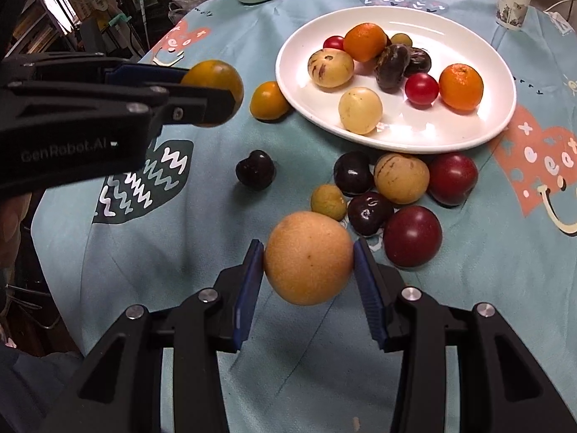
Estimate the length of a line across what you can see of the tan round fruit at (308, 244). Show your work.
Real size ≈ 4.3 cm
Edge pixels: (306, 305), (310, 211)
Apparent size = √((310 - 306)² + (305 - 211)²) = 94 px
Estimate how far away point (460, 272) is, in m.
0.154
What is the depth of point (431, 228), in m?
0.143
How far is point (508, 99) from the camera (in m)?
0.182
